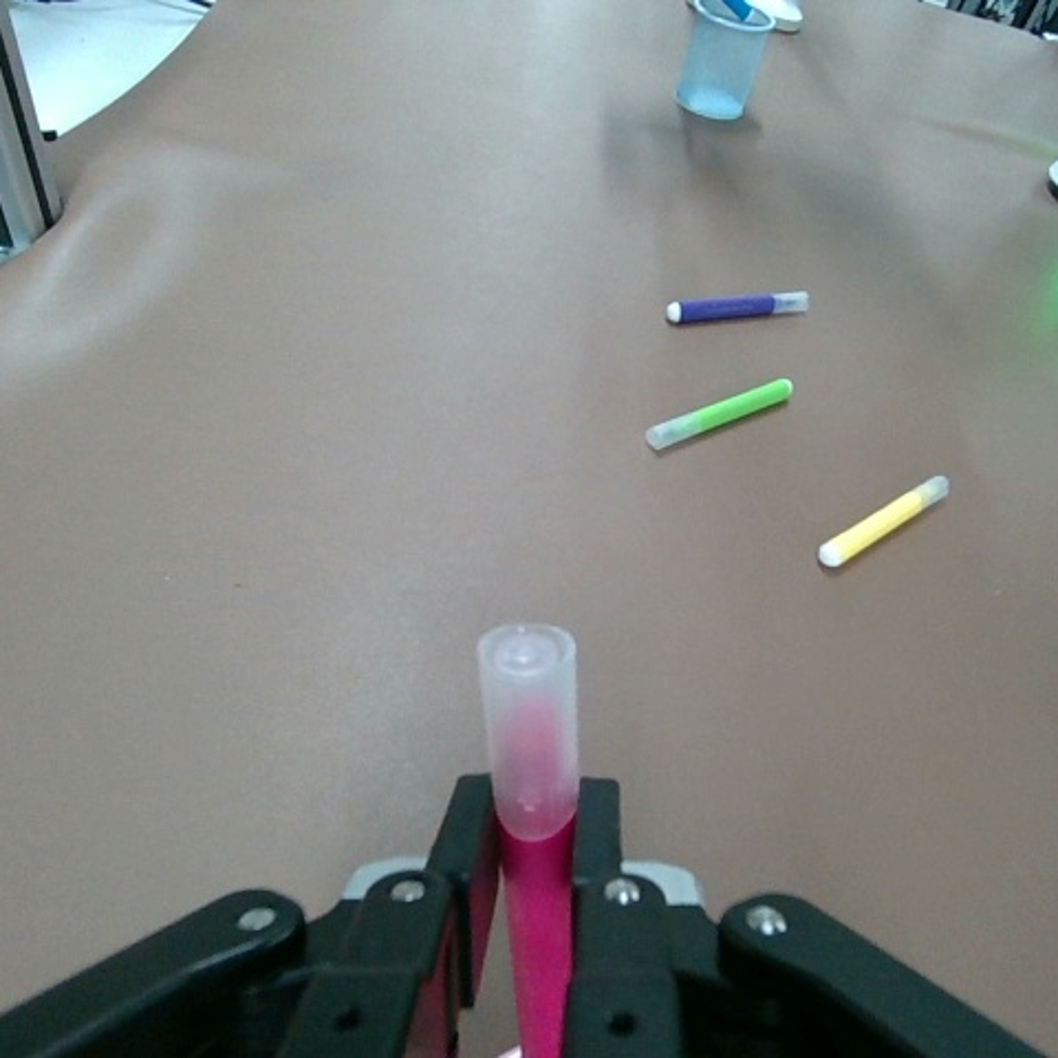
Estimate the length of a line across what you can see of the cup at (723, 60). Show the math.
True span ≈ 7.9 cm
Edge pixels: (688, 54), (757, 67)
Span in the image = √((757 − 688)² + (67 − 54)²) = 70 px
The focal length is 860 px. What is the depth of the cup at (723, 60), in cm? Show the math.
Distance from the camera = focal length × true span / span in the image = 860 × 7.9 / 70 = 97.1 cm
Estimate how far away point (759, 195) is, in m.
0.85
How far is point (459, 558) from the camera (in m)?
0.47
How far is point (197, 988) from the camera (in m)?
0.10
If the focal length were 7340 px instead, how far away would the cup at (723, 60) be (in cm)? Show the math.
Distance from the camera = focal length × true span / span in the image = 7340 × 7.9 / 70 = 828.4 cm
